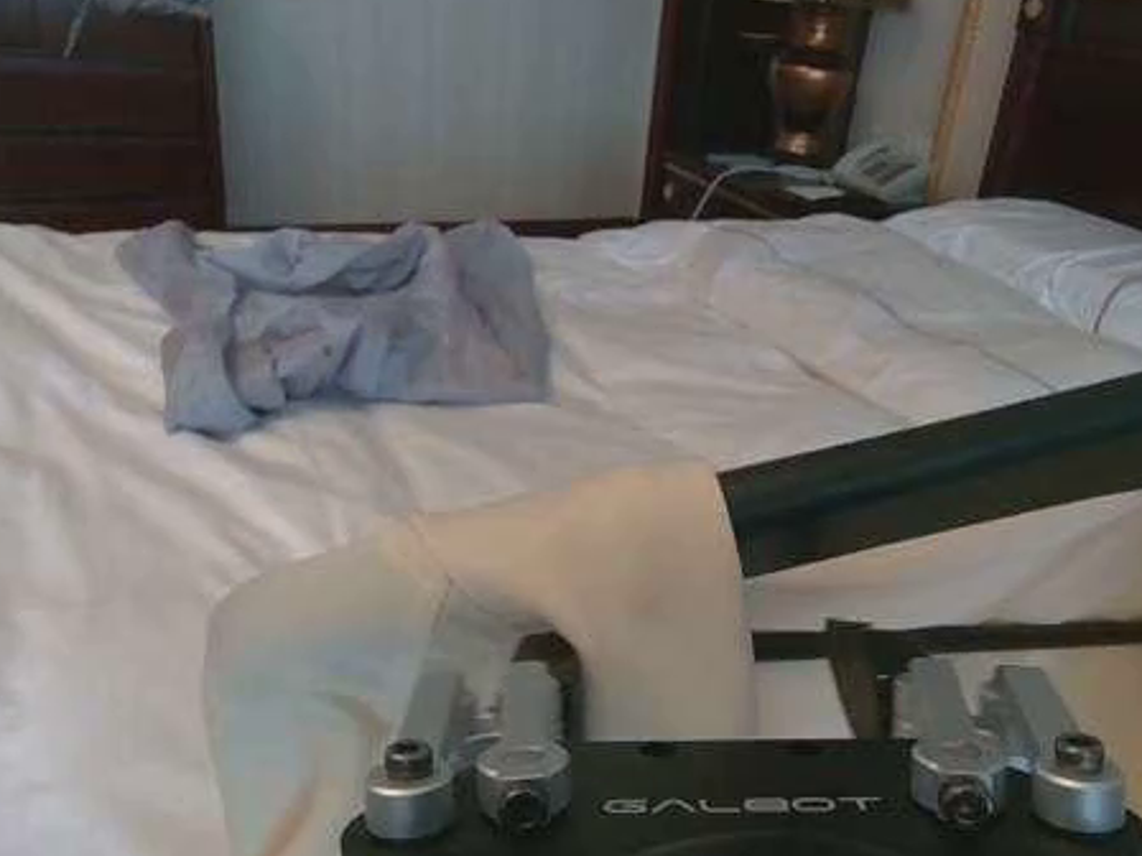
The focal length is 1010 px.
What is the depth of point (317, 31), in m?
3.204
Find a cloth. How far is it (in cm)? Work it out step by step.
Pixel: (424, 314)
Edges: (172, 328), (544, 328)
Span in the image = 544 - 172 = 372 px
Real span ≈ 42.2 cm
Depth = focal length × real span / span in the image = 1010 × 42.2 / 372 = 114.6 cm
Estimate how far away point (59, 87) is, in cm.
253.1
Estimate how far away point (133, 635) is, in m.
0.667
